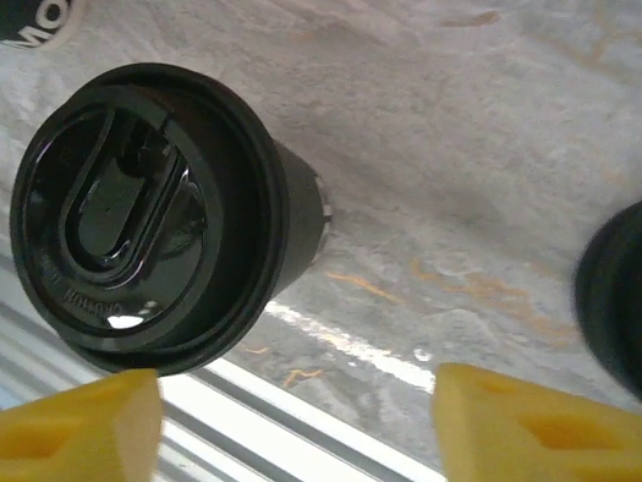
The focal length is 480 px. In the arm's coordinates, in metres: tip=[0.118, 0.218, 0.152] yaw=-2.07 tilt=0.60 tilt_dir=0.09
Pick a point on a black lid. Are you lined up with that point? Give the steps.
Black lid: at (137, 220)
Spot straight below the gripper: (401, 295)
Error right in the picture: about -0.048 m
Error up in the picture: about 0.034 m
Picture right, in the arm's axes = (cos(yaw), sin(yaw)) = (cos(-2.07), sin(-2.07)) = (-0.479, -0.878)
Picture up, in the arm's axes = (-sin(yaw), cos(yaw)) = (0.878, -0.479)
Move = error right * picture right + error up * picture up = -0.048 * (-0.479, -0.878) + 0.034 * (0.878, -0.479) = (0.053, 0.026) m
Goal = tip + move = (0.118, 0.218) + (0.053, 0.026) = (0.171, 0.244) m
Distance to move = sqrt(0.053^2 + 0.026^2) = 0.059 m
Lined up (within 0.02 m)? 0.059 >= 0.02, so no
